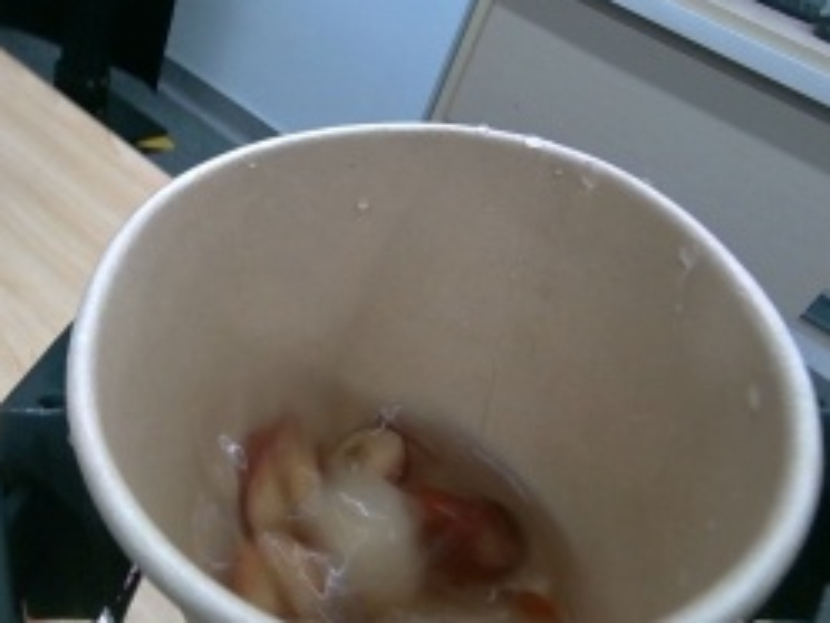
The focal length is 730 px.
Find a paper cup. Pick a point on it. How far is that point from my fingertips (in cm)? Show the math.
Where the fingertips would meet: at (390, 333), depth ≈ 11.2 cm
Paper cup: at (446, 393), depth ≈ 13.0 cm
Ahead = object depth - fingertip depth = 13.0 - 11.2 = 1.8 cm
Right of the fingertips ≈ 1.2 cm
Down from the fingertips ≈ 1.2 cm
Total distance = √(ahead² + right² + down²) = √(1.8² + 1.2² + 1.2²) = 2.5 cm
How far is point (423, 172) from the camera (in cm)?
10.5
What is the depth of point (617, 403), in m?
0.098
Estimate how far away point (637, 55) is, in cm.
129.3
